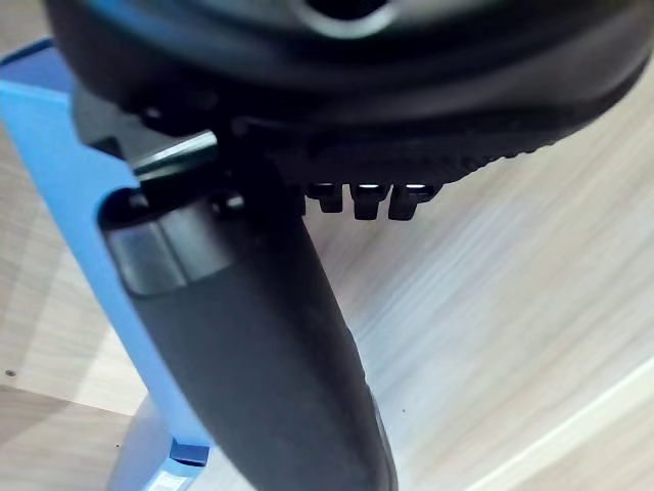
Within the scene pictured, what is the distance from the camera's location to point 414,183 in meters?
0.081

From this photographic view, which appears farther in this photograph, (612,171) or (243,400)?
(612,171)

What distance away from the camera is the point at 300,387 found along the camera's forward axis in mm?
74

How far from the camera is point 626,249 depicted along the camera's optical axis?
105mm

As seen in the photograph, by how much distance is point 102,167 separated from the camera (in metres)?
0.115

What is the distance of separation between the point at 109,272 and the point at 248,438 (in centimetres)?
12.0

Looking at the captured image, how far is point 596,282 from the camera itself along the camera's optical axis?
11.1 centimetres

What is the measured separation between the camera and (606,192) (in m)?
0.110

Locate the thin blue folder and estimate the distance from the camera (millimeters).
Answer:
(72,174), 114 millimeters

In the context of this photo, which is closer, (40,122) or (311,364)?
(311,364)

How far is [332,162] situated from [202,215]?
0.030 meters

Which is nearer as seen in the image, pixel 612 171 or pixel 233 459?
pixel 233 459

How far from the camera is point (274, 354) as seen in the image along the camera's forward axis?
71 millimetres

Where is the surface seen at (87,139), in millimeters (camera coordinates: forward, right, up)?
(58, -47, 20)

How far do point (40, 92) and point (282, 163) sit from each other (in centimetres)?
10.0

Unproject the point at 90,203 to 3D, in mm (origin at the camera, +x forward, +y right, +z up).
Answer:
(123, -99, 18)

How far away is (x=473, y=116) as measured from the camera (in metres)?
0.053

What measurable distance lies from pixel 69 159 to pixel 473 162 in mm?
135
